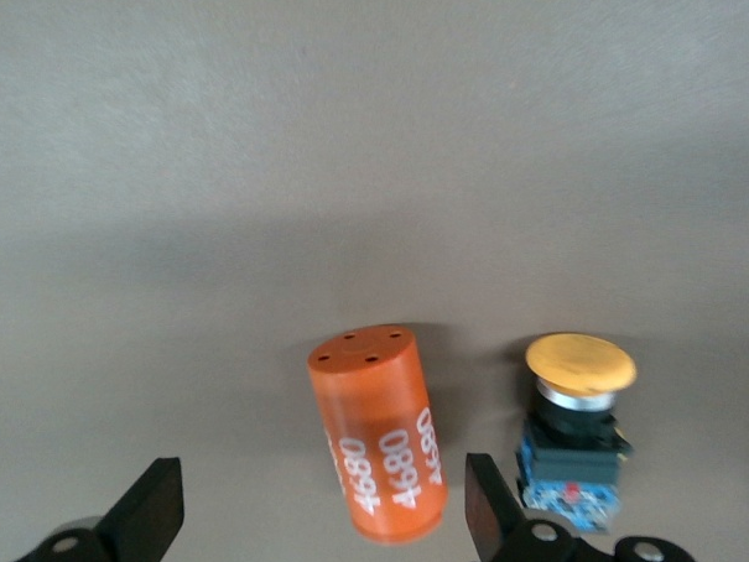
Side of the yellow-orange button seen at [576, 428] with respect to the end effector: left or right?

Right, I think.

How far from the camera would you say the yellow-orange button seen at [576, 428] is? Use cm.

I'd say 18.6 cm.

